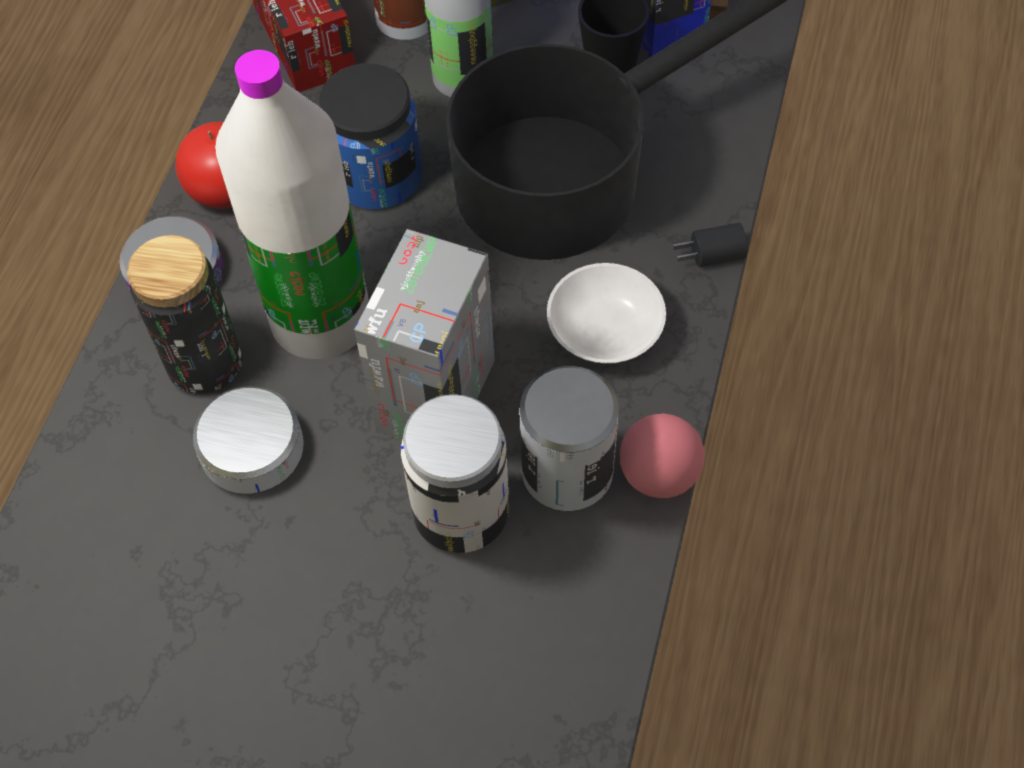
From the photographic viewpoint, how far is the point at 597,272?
122.1 centimetres

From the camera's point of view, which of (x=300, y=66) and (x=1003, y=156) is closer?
(x=300, y=66)

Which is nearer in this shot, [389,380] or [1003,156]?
[389,380]

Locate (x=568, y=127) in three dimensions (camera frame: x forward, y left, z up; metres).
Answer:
(1.326, -0.053, 0.240)

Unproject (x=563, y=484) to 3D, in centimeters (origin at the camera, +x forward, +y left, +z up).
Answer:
(108.6, -4.0, -7.7)

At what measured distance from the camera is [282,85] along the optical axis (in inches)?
38.37

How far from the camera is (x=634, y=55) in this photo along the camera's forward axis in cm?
132.5

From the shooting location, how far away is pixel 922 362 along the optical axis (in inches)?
88.60

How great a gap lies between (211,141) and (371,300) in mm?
291

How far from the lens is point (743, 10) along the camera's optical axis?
1.244m

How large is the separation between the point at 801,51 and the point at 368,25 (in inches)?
54.55

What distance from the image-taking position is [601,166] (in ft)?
4.271

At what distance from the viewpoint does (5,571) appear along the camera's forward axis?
1116 mm

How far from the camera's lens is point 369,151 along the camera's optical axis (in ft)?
3.973

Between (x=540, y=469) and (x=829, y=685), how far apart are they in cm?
106.6

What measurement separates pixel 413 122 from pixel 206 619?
1.493 feet

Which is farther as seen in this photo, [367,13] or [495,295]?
[367,13]

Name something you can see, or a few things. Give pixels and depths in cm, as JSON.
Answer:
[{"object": "ball", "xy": [662, 455], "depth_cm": 108.4}]
